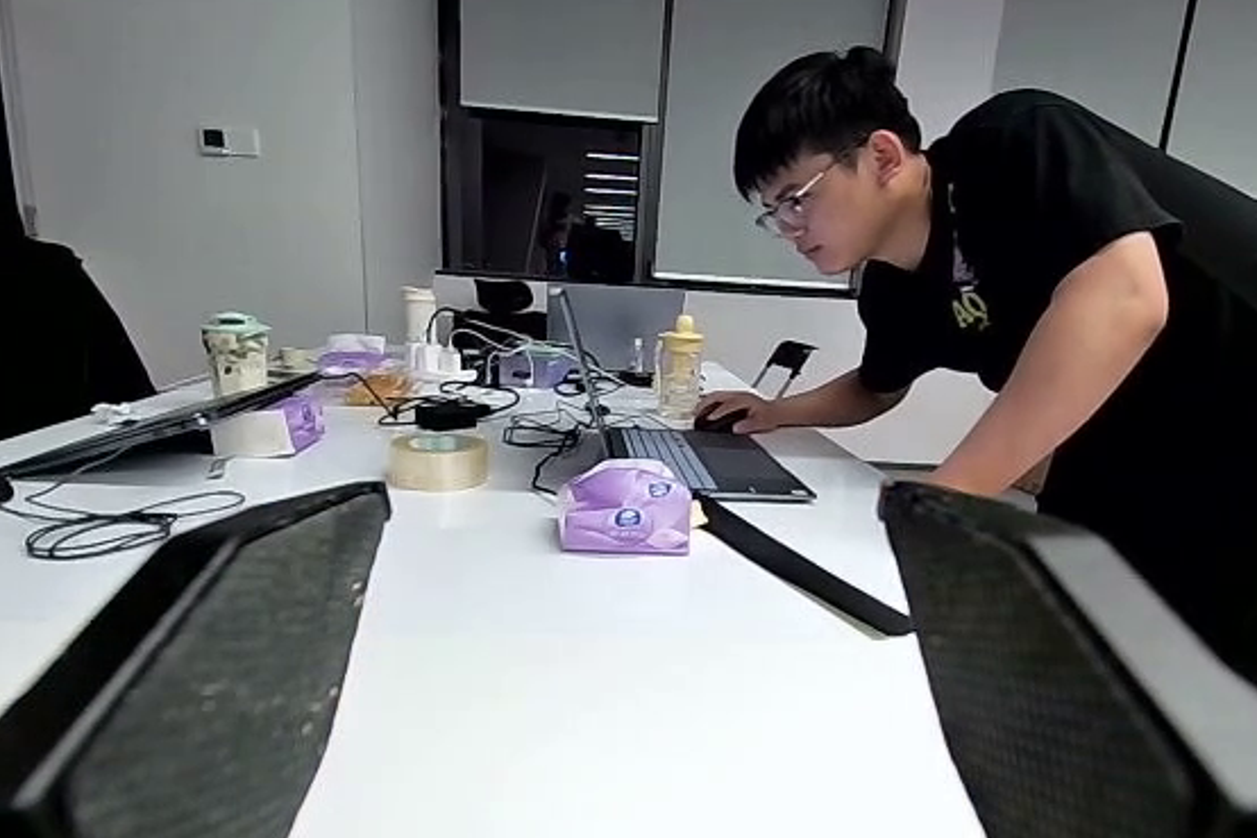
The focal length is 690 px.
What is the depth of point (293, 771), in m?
0.078
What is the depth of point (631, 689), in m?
0.422
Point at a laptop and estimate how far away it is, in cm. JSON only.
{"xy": [720, 464], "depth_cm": 90.9}
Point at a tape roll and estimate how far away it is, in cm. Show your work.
Pixel: (427, 464)
Opposite edges: (391, 463), (486, 463)
Apparent size = 486 - 391 = 95 px
Real size ≈ 10.2 cm
Distance from the camera = focal length × real size / apparent size = 690 × 10.2 / 95 = 74.1 cm
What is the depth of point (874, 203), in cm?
84.8
